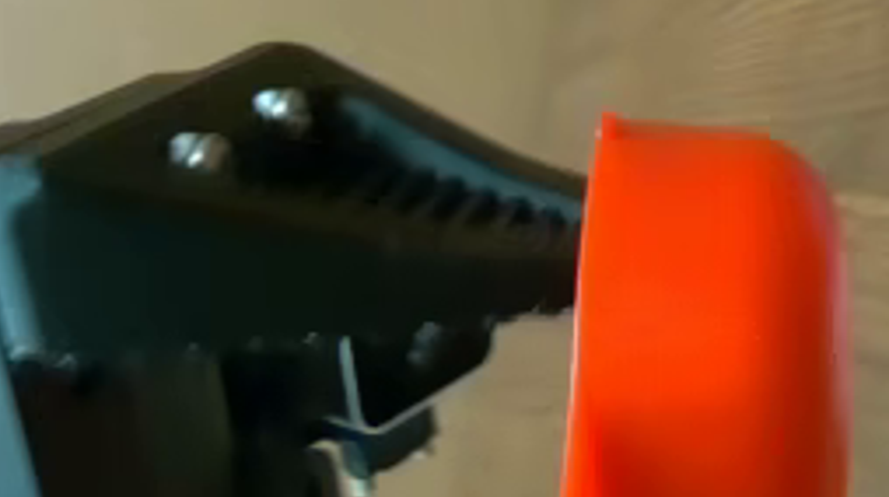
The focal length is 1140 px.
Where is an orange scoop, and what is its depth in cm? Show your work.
Position in the image: (708, 456)
Edges: (573, 404), (845, 430)
Size in pixels = sqrt((845 - 573)^2 + (430 - 404)^2) = 273 px
Physical size: about 2.7 cm
Distance = focal length * physical size / size in pixels = 1140 * 2.7 / 273 = 11.3 cm
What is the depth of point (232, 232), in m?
0.118
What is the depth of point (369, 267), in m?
0.122
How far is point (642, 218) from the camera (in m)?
0.113
